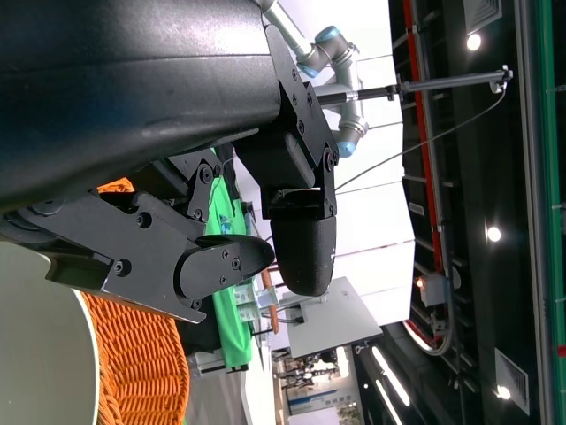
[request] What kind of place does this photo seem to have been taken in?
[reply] It looks like a large indoor hall or exhibition space with a dark ceiling and bright lights.
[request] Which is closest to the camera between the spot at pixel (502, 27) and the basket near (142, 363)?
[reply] the basket near (142, 363)
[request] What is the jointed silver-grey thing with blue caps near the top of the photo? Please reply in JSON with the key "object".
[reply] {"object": "robot arm"}
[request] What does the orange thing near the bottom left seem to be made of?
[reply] It seems to be made of woven wicker or a wicker-like material.
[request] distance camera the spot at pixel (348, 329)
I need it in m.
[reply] 1.35 meters
